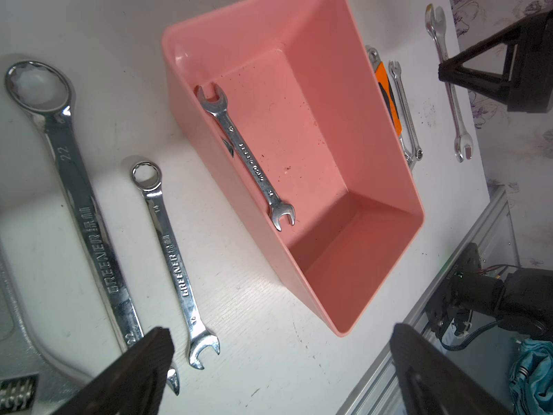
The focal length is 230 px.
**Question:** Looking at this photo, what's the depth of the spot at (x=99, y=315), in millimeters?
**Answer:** 180

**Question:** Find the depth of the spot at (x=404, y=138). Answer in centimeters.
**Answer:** 36.3

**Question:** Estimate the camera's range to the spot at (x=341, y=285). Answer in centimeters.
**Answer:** 23.1

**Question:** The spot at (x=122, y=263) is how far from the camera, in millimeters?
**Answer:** 186

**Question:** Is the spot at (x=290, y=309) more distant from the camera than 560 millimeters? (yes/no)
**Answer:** No.

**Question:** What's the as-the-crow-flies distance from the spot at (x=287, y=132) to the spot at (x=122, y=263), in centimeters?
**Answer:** 19.1

